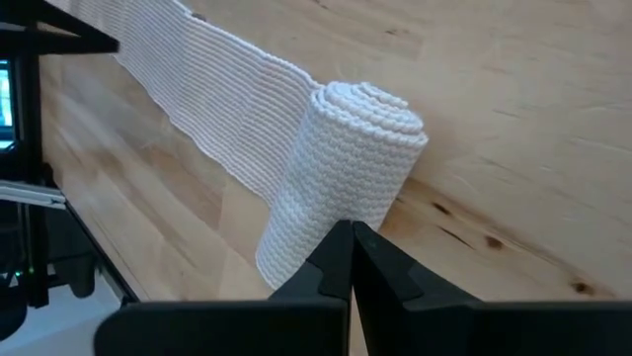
> I need to know whether the bandage seen at [341, 168] is less than 45 millimetres from the hand's fingertips.
Yes
